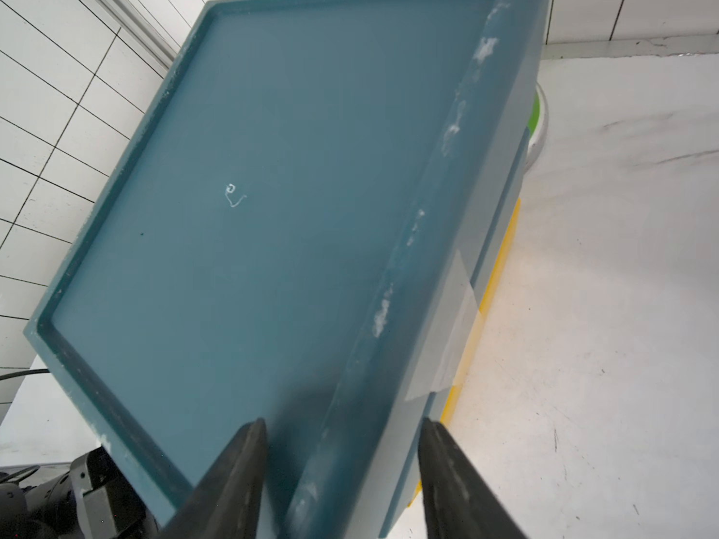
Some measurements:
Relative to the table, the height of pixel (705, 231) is 0.0 centimeters.
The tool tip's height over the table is 21.7 centimeters.
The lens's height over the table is 31.5 centimeters.
